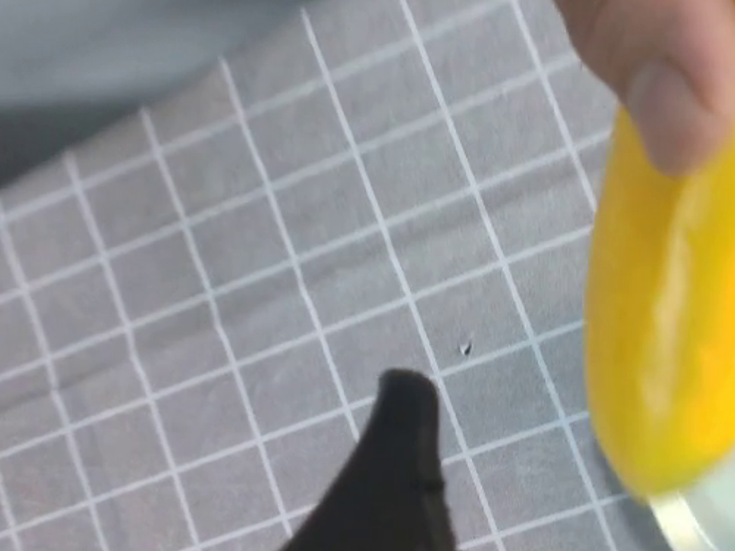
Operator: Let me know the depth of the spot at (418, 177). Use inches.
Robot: 17.4 inches.
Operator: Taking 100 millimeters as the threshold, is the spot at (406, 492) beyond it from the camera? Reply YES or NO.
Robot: NO.
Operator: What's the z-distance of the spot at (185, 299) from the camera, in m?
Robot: 0.471 meters.
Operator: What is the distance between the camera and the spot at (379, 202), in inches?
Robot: 17.6 inches.
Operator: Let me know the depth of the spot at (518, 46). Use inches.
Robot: 17.0 inches.
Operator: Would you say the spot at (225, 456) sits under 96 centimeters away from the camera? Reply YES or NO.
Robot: YES.
